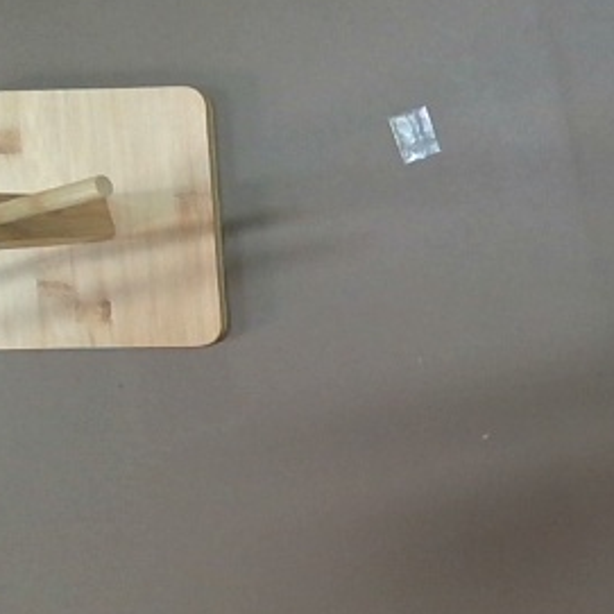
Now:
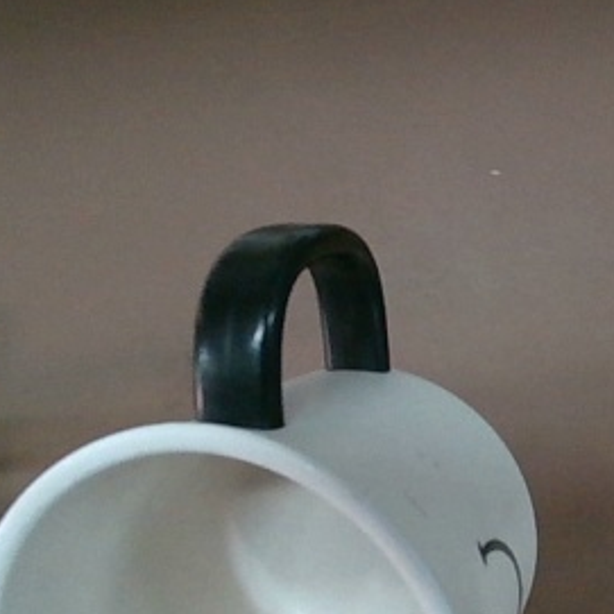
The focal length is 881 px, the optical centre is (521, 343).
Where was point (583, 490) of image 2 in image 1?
out of view
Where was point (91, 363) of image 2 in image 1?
[336, 121]
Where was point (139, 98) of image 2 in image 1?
out of view
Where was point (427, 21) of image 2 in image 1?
out of view
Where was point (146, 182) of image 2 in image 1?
out of view
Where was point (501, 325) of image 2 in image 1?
out of view
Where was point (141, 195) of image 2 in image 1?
out of view
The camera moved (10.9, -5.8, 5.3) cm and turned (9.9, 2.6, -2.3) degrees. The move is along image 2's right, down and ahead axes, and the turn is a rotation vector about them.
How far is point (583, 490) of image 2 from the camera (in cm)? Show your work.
In image 1: out of view, so can't triangulate
Estimated depth ≈ 49.7 cm
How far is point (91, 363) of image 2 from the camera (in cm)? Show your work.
In image 1: (336, 121)
Lens distortion: small
Corrected for the turn = (336, 121) rotated by (-9.9, -2.6, 2.3) degrees = (306, 268)
Parallax in x = 306 − 91 = 215 px
Pixels from centre = 306 − 521 = -215 px
Depth = (focal length × move right − pixels from centre × move ahead) / parallax = (881 × 10.9 − (-215) × 5.3) / 215 = (9602.9 − (-1139.5)) / 215 = 10742.4 / 215 = 50.0 cm
